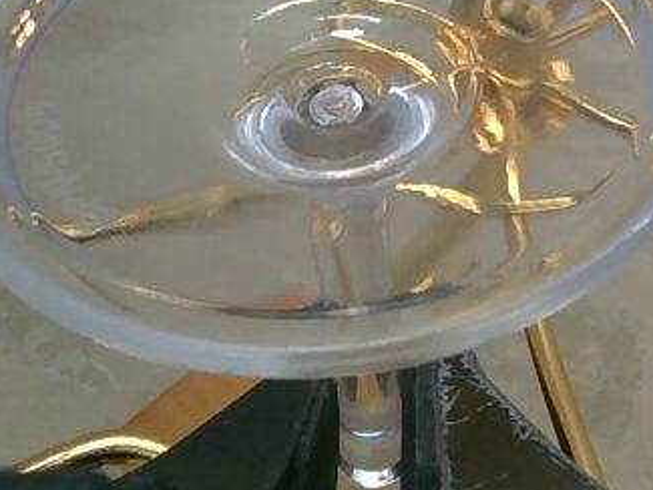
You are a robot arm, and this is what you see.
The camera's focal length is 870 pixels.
Taking depth into account, what's the distance between the spot at pixel (x=601, y=430) and the spot at pixel (x=481, y=446), in inches?
15.6

For the spot at pixel (x=268, y=438) and the spot at pixel (x=499, y=352), which is farther from the camera?
spot at pixel (x=499, y=352)

Which one's nearer, the spot at pixel (x=481, y=446) or the spot at pixel (x=601, y=430)?
spot at pixel (x=481, y=446)

The spot at pixel (x=308, y=392) or the spot at pixel (x=603, y=388): which one is farther away from the camera?
spot at pixel (x=603, y=388)

So how far away from us is the spot at pixel (x=551, y=418) in this picture, in inches?
17.9

What's the straight distance from the spot at pixel (x=268, y=438) over to the spot at pixel (x=308, y=392), in inches?
0.5

